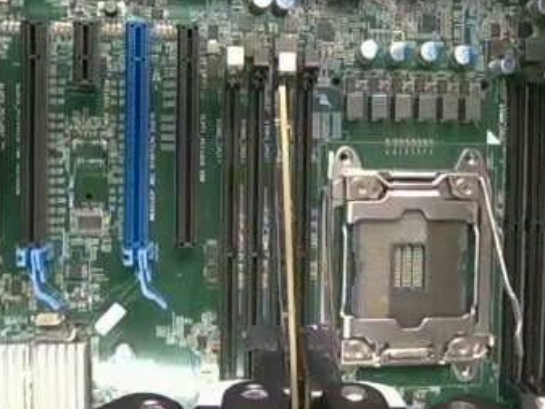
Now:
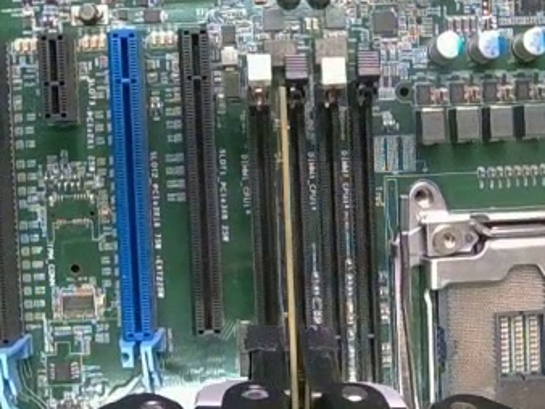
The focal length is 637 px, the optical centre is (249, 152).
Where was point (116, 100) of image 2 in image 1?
[130, 73]
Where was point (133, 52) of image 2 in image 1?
[144, 38]
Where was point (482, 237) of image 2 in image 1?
[385, 188]
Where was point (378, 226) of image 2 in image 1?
[312, 176]
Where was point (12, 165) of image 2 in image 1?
[47, 115]
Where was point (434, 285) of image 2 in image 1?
[349, 220]
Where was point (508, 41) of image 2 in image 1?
[412, 50]
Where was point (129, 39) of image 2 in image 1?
[142, 29]
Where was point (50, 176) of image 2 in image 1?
[74, 126]
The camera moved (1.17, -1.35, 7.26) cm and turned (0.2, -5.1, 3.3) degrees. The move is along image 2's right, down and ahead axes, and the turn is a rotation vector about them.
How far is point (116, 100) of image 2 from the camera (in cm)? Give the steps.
In image 1: (130, 73)
Lens distortion: small
With the camera's turn undone = (130, 73) rotated by (-0.2, 5.1, -3.3) degrees = (184, 82)
Shift in x = 184 - 116 = 68 px
Pixels from centre = 184 - 249 = -65 px
Depth = (focal length * move right - pixels from centre * move ahead) / shift = (637 * 1.17 - (-65) * 7.26) / 68 = (745.29 - (-471.9)) / 68 = 1217.19 / 68 = 17.9 cm
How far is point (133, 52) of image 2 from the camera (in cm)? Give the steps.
In image 1: (144, 38)
Lens distortion: small
With the camera's turn undone = (144, 38) rotated by (-0.2, 5.1, -3.3) degrees = (195, 46)
Shift in x = 195 - 133 = 62 px
Pixels from centre = 195 - 249 = -54 px
Depth = (focal length * move right - pixels from centre * move ahead) / shift = (637 * 1.17 - (-54) * 7.26) / 62 = (745.29 - (-392.04)) / 62 = 1137.33 / 62 = 18.3 cm
